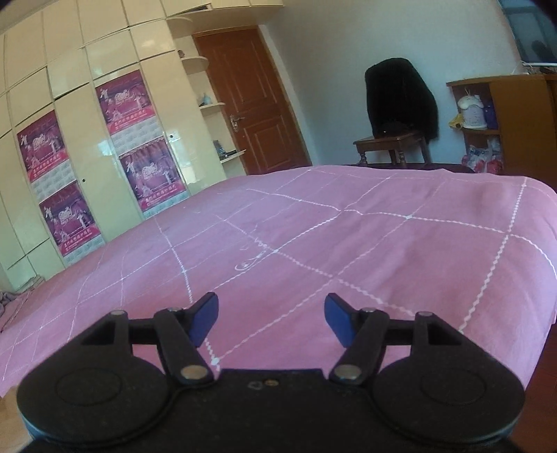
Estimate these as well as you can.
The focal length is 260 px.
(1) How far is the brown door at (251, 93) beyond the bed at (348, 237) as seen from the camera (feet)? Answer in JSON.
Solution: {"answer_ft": 7.4}
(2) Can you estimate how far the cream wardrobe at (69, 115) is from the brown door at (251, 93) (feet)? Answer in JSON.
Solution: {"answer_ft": 6.3}
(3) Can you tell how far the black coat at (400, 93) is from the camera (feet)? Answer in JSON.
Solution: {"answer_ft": 5.4}
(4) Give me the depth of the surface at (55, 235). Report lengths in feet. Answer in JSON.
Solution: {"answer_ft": 4.7}
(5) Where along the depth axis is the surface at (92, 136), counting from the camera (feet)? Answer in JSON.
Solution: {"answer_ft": 4.8}
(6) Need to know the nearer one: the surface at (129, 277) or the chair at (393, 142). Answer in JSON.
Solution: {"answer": "surface at (129, 277)"}
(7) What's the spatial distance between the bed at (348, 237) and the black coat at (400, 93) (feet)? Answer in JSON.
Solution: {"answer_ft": 6.4}
